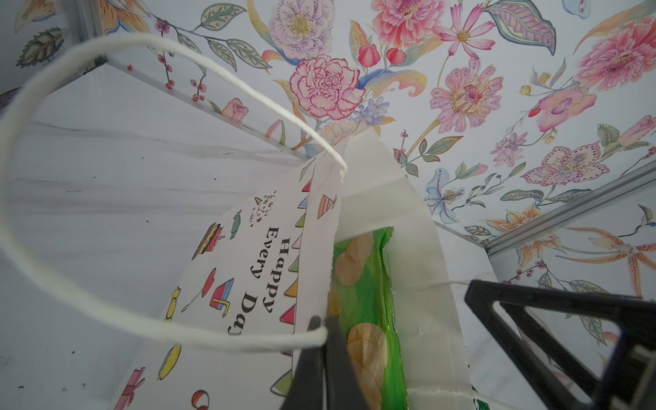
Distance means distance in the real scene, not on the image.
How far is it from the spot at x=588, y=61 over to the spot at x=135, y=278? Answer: 82.4 centimeters
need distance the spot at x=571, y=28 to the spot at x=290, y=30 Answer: 49.8 centimeters
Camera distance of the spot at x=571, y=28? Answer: 40.1 centimeters
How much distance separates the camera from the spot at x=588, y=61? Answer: 43.3 centimeters
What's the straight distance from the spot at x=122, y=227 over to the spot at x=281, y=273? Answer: 30.7 centimeters
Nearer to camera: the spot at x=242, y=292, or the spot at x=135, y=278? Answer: The spot at x=242, y=292
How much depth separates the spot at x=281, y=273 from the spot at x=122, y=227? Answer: 17.6 centimeters
